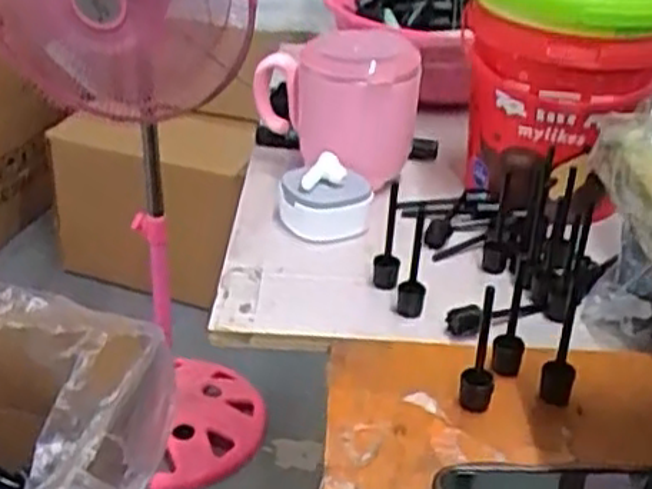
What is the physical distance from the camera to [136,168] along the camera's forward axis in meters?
1.588

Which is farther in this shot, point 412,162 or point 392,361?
point 412,162

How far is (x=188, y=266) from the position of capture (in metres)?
1.664

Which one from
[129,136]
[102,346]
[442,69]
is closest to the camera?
[442,69]

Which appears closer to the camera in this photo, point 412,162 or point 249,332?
point 249,332

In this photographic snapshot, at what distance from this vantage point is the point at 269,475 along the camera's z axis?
1335 mm

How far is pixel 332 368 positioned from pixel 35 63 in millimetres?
790

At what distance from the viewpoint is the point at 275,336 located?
0.460 metres

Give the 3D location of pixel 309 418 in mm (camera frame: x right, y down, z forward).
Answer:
(-28, 299, 1518)

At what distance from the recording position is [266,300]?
1.577 ft

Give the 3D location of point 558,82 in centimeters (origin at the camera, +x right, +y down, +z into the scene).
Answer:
(13.5, -9.4, 51.0)

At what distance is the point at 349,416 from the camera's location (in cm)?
39.9

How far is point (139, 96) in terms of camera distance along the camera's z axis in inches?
44.70

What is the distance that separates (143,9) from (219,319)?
665mm

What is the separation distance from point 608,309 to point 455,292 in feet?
0.295

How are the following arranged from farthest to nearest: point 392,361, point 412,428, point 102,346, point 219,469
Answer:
point 219,469 → point 102,346 → point 392,361 → point 412,428

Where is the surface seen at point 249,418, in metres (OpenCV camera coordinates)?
(-0.122, 0.278, 1.412)

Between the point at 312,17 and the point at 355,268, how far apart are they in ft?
3.784

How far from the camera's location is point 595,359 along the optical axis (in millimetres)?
441

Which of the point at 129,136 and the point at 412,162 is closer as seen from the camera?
the point at 412,162

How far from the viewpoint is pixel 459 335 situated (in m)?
0.455

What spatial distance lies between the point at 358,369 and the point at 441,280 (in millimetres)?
112

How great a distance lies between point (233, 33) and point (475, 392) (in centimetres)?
81.9
